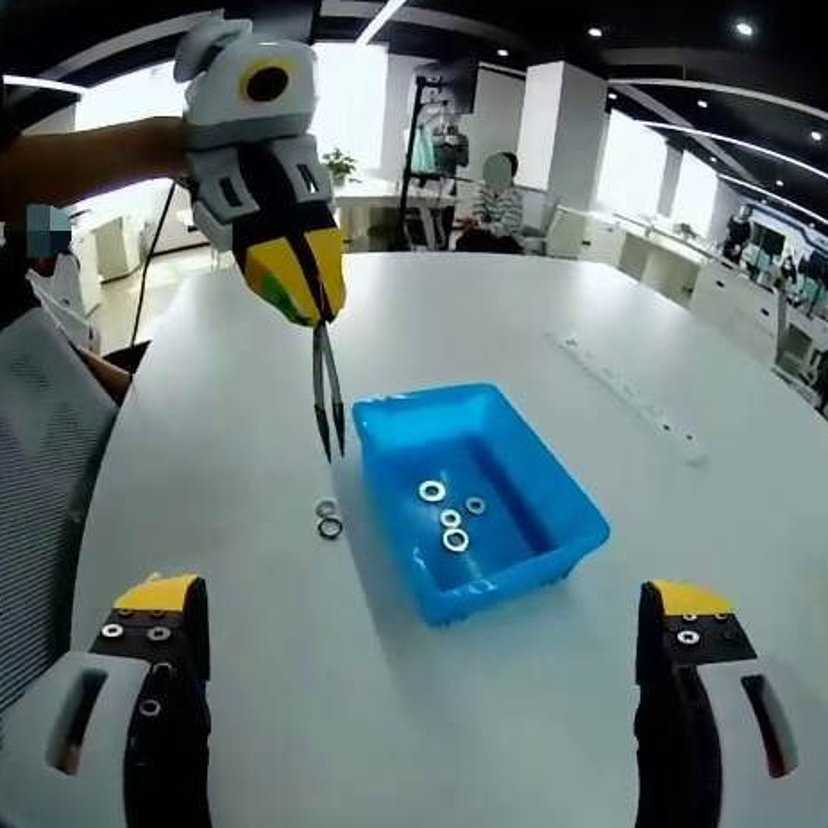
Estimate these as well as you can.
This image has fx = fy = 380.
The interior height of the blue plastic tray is 5.1 centimeters.
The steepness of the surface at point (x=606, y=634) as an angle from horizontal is 0 deg.
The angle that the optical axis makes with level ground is 38 deg.
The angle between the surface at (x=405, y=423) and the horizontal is 83 deg.
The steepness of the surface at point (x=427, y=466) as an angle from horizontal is 0 deg.
